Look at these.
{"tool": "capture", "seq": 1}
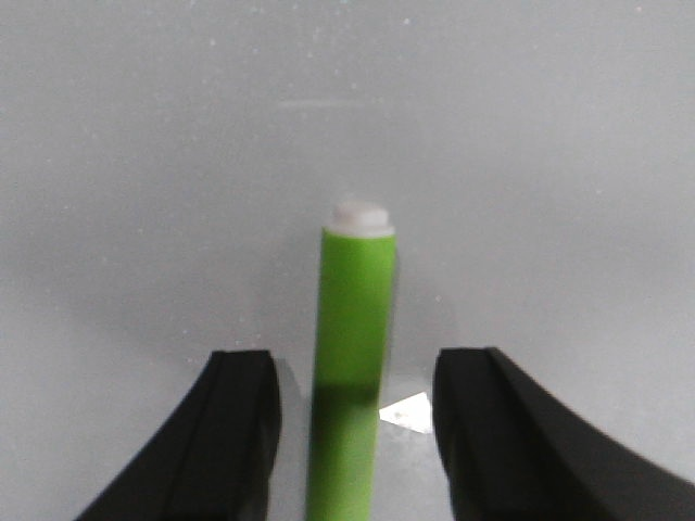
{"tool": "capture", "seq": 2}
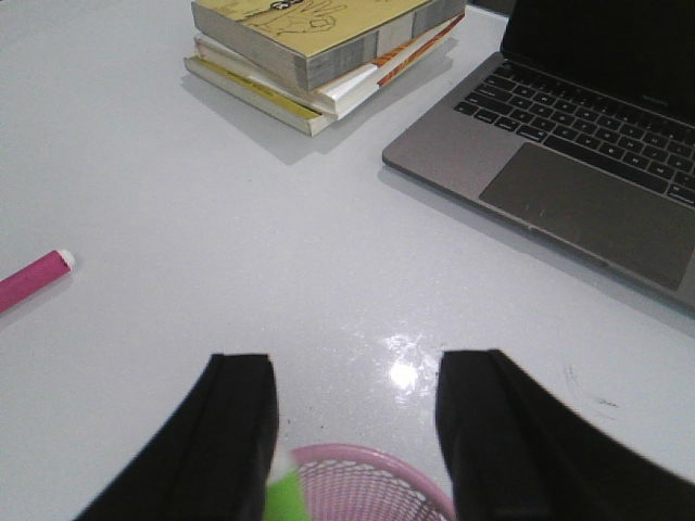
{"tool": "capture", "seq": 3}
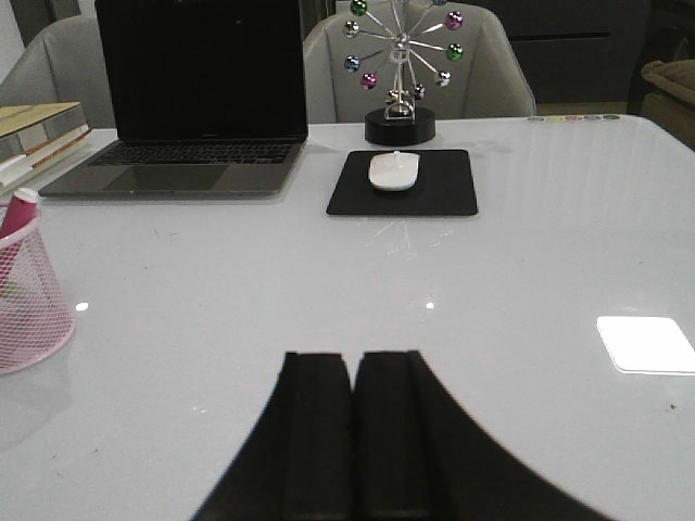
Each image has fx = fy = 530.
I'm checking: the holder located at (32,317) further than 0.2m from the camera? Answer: yes
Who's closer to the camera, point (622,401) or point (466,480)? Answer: point (466,480)
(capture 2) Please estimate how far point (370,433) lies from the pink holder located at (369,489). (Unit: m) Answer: approx. 0.040m
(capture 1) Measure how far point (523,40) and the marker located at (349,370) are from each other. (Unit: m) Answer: approx. 0.077m
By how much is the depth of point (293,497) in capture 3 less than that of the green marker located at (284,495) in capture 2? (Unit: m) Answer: 0.066m
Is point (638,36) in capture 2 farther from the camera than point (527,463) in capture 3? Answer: yes
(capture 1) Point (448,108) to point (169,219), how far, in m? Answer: approx. 0.064m
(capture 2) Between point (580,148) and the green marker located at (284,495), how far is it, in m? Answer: approx. 0.378m
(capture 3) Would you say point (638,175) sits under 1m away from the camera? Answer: yes
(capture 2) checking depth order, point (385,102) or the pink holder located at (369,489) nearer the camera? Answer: the pink holder located at (369,489)
